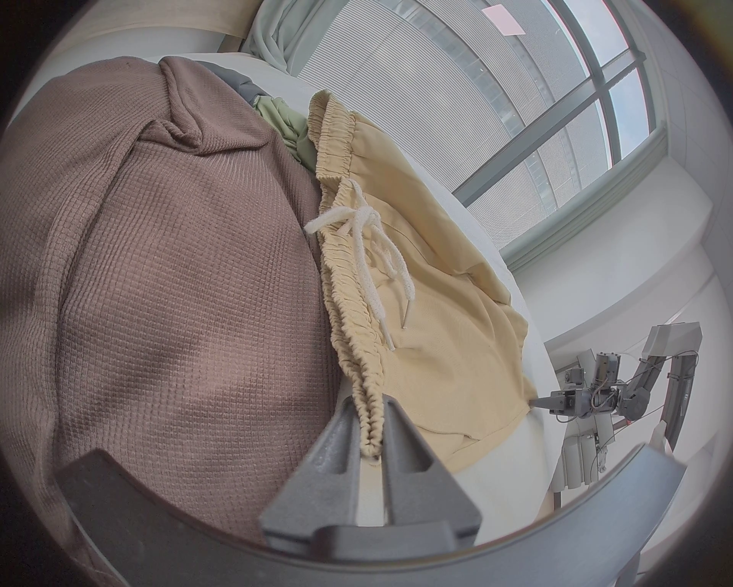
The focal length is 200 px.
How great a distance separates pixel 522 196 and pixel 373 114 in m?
1.273

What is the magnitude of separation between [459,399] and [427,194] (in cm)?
18.1

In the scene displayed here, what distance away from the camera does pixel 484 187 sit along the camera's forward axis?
1161mm

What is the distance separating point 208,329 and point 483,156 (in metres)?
1.665

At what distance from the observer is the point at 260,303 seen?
0.082 metres

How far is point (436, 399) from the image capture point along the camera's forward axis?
134 mm

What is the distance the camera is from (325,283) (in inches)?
4.34

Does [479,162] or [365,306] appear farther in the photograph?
[479,162]

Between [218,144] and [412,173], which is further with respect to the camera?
[412,173]

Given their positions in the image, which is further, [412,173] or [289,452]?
[412,173]

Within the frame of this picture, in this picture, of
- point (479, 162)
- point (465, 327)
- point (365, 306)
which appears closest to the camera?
point (365, 306)

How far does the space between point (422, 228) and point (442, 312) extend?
8.2 cm

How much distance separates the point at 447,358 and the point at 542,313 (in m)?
2.068

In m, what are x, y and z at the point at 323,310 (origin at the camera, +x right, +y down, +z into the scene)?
(-0.023, 0.009, 0.106)

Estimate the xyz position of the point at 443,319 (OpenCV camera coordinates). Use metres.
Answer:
(0.073, 0.024, 0.181)

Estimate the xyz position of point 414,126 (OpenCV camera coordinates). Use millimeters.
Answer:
(287, -989, 937)

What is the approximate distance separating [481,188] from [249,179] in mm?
1534

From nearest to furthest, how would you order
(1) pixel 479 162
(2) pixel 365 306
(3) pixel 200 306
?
1. (3) pixel 200 306
2. (2) pixel 365 306
3. (1) pixel 479 162

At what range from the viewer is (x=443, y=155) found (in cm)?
109.7

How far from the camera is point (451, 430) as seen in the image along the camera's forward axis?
129 mm

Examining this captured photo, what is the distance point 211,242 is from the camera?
0.235 feet

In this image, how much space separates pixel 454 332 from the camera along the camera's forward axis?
0.187 metres

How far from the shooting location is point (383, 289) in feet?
0.444
